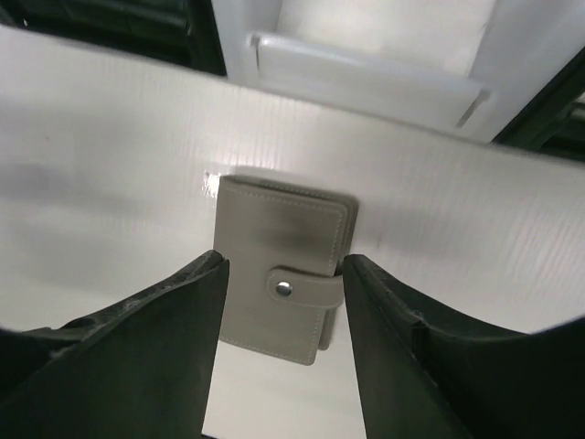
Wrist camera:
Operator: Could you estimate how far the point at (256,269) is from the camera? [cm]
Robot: About 20.8 cm.
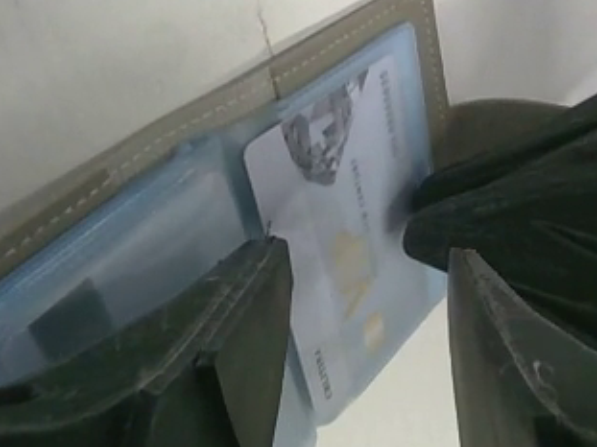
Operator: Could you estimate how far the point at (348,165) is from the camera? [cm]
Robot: About 18.9 cm.
